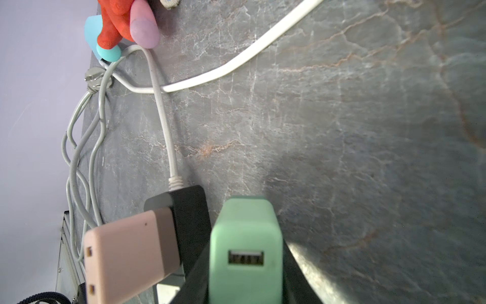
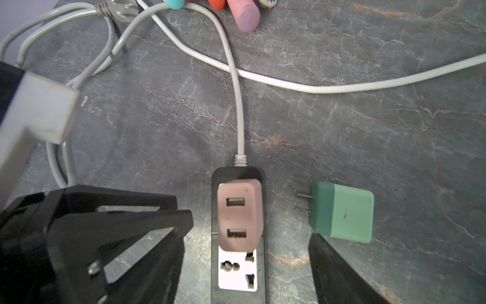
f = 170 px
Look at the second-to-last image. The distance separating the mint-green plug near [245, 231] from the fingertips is 41 millimeters.
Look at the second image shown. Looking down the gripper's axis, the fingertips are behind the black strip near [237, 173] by 71 millimeters.
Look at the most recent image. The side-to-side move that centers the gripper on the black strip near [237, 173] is 5 millimeters left.
